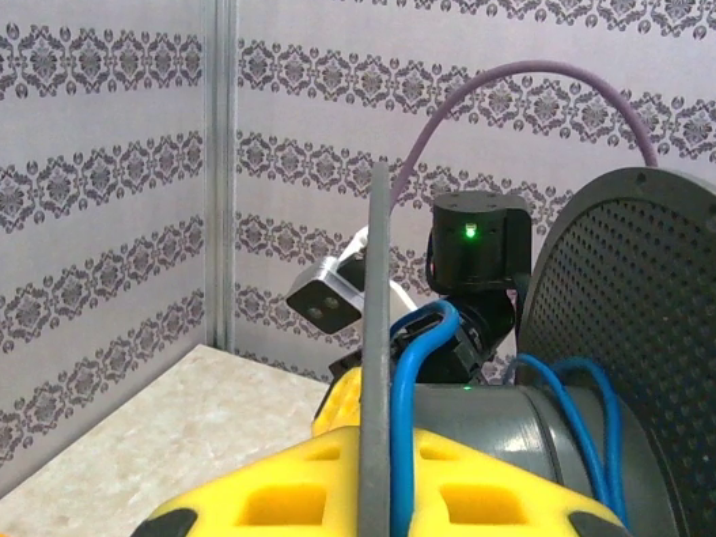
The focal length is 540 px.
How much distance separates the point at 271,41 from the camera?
30.01 inches

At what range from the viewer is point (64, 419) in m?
0.702

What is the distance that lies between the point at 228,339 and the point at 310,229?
0.919ft

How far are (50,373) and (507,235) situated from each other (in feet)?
1.912

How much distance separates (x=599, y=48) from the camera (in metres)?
0.625

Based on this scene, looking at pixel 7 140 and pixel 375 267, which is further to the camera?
pixel 7 140

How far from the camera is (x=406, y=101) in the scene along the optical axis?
727 millimetres

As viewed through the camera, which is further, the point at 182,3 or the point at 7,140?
the point at 182,3

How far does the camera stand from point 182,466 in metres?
0.694

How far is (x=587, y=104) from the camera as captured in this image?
0.651 metres

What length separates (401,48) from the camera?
0.705 meters

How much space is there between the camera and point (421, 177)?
2.488 feet

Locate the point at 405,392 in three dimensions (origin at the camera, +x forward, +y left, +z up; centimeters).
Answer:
(7.8, -0.7, -1.8)

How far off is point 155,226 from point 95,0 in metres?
0.299

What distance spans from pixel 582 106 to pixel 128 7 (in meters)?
0.565

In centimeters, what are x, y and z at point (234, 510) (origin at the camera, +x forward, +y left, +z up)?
(6.5, 1.5, -2.9)

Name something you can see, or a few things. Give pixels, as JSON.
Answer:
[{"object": "blue cable", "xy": [406, 378]}]

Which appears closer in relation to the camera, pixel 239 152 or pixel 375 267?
pixel 375 267
